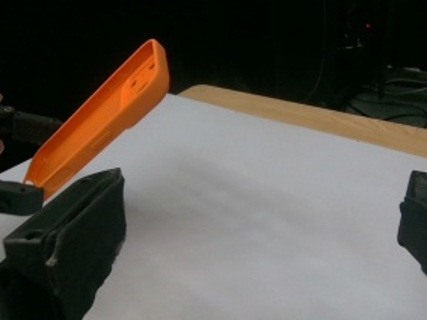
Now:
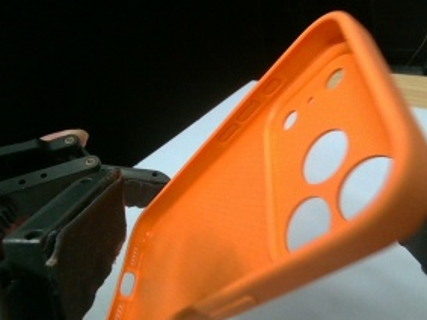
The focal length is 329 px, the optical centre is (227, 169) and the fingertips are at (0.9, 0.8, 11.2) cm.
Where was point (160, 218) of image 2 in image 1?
[57, 147]
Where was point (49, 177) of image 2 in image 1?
out of view
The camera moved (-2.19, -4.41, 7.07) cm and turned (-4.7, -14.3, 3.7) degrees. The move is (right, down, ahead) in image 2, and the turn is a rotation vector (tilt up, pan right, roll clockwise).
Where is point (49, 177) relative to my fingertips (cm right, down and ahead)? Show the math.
In image 1: out of view, so can't triangulate
Depth by eye ≈ 16.4 cm
Right of the camera = (x - centre x) · depth / focal length = (49 - 227) · 16.4 / 329 = -8.9 cm
Down from the camera = (y - centre y) · depth / focal length = (177 - 169) · 16.4 / 329 = 0.4 cm
Offset = (right, down, depth) - fingertips = (-8.9, 0.4, 16.4) - (0.9, 0.8, 11.2) = (-9.8, -0.4, 5.2) cm
Between the fingers? no
